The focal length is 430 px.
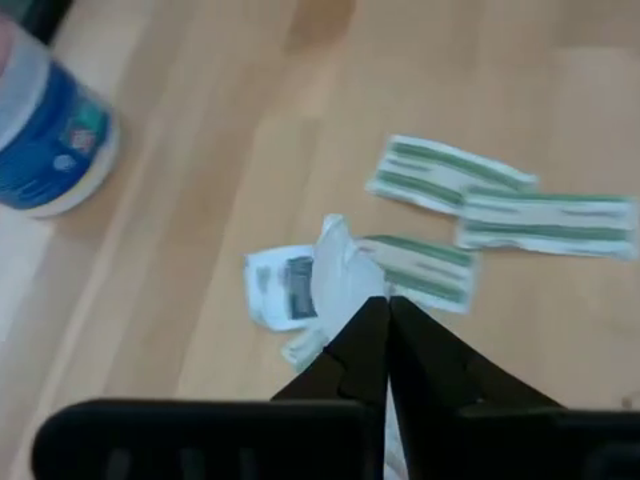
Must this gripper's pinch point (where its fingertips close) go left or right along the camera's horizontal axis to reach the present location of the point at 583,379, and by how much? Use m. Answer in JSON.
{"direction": "right", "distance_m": 0.110}

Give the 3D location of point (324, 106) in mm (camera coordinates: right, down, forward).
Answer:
(3, -91, 294)

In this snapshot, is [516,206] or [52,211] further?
[52,211]

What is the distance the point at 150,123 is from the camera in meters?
0.33

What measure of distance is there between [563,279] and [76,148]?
0.31 meters

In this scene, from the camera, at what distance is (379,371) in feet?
0.23

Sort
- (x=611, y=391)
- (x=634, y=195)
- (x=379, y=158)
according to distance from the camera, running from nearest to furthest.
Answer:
1. (x=611, y=391)
2. (x=634, y=195)
3. (x=379, y=158)

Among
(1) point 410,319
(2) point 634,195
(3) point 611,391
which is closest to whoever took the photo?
(1) point 410,319

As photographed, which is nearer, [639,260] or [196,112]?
[639,260]

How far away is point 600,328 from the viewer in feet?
0.66

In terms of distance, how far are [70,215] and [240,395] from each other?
19.4cm

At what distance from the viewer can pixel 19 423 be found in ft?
0.90

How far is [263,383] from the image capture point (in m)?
0.24

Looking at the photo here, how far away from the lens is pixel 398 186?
256mm

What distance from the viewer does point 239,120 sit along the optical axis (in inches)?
12.20

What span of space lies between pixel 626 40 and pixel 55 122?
0.35 metres

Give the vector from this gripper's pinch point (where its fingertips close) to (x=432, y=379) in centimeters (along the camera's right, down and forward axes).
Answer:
(0.2, 0.1, -4.5)

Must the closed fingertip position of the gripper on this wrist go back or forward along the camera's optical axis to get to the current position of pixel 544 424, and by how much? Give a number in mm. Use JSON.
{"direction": "back", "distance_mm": 74}

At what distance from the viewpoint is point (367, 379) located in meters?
0.07

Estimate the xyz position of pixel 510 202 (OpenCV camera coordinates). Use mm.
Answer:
(104, -21, 233)

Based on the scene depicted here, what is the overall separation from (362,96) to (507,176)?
0.11 meters

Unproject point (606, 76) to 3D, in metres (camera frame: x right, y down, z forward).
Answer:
(0.168, -0.096, 0.246)

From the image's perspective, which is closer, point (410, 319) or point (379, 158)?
point (410, 319)

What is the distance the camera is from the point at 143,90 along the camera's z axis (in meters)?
0.35

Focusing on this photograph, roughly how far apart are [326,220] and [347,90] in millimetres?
97

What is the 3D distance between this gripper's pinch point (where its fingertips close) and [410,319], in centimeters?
2.0

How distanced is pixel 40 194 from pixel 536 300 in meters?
0.31
